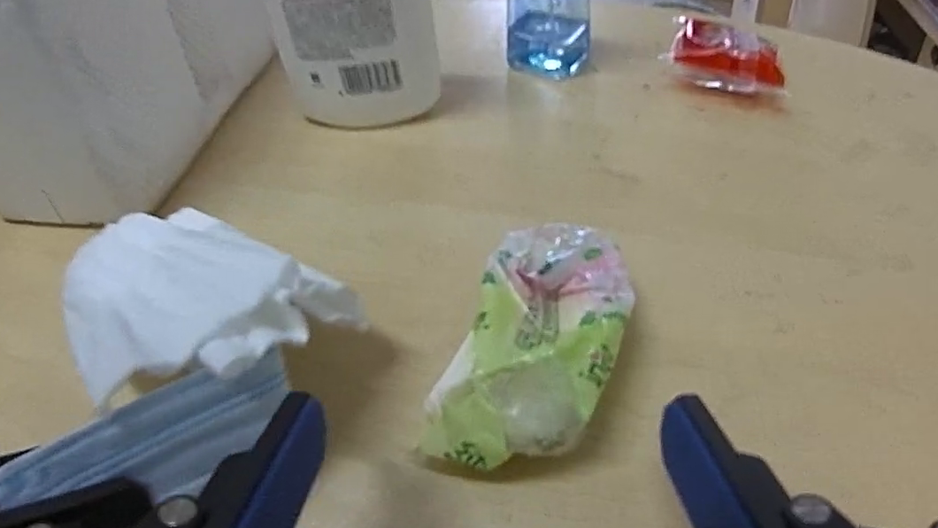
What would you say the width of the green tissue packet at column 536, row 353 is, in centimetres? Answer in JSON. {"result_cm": 4.1}
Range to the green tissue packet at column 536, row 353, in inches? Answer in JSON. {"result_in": 5.5}
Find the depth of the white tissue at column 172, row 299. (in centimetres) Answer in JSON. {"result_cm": 12.5}
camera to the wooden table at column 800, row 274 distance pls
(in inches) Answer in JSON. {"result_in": 7.4}
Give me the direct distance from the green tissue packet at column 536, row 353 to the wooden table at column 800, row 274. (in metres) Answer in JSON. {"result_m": 0.120}
